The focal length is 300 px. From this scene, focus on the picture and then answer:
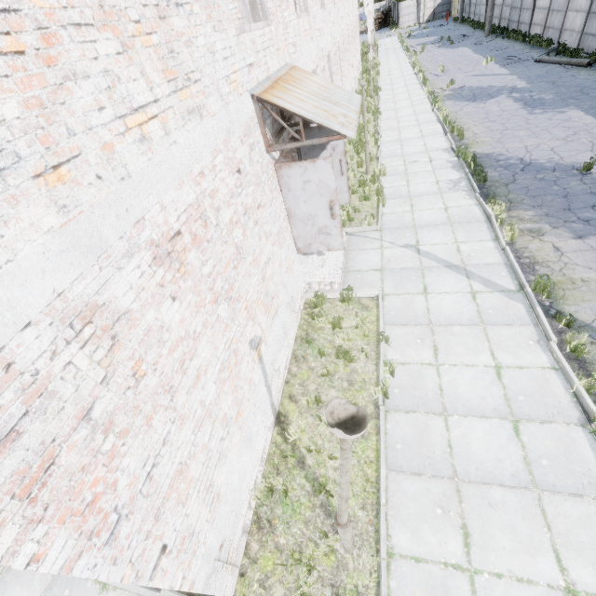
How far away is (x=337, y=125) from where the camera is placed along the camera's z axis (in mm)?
5273

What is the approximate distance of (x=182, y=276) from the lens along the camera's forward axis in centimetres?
319

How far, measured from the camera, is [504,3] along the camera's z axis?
30.3m

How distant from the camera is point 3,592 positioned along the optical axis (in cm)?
460

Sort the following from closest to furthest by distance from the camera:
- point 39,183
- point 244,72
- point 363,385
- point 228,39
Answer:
point 39,183 → point 228,39 → point 244,72 → point 363,385

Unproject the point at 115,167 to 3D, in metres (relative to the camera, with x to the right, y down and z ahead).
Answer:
(-1.49, -1.07, 2.44)

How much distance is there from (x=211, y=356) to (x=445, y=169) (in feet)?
38.8

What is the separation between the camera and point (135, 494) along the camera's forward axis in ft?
8.31

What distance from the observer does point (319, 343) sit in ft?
22.3

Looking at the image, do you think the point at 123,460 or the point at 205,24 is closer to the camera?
the point at 123,460

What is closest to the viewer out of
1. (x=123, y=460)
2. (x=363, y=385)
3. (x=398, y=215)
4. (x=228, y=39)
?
(x=123, y=460)

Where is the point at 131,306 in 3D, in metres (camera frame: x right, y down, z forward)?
(-1.42, 0.08, 2.55)

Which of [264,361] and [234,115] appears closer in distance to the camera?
[234,115]

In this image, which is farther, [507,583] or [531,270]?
[531,270]

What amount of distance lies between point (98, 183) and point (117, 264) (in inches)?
24.6

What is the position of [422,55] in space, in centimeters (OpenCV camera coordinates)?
(1291, -2520, 3095)

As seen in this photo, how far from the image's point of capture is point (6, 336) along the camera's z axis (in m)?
1.70

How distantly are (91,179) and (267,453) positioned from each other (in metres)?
4.85

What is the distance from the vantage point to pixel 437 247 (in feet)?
27.3

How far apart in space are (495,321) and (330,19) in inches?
589

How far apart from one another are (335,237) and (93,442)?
230 inches

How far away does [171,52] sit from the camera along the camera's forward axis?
3.13m

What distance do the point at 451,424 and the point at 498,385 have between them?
46.3 inches
